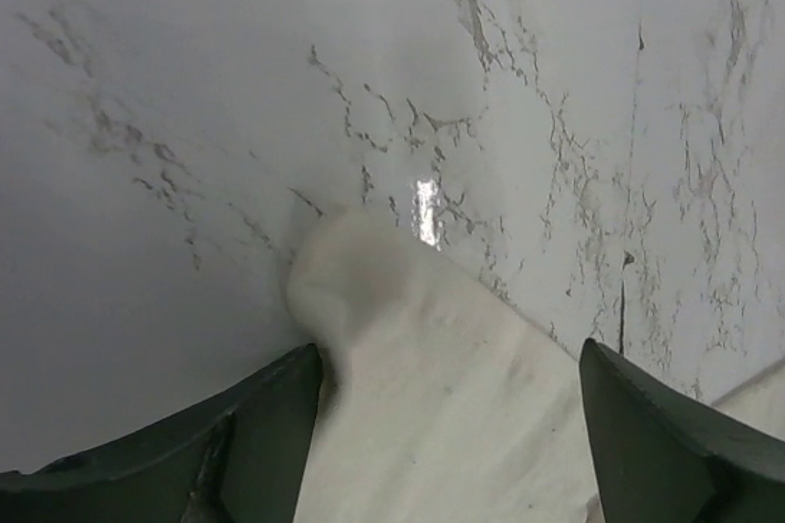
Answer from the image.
**Question:** Is the cloth at (449,509) inside 0.05 m of the manipulator's finger tips? Reply YES or NO.
**Answer:** NO

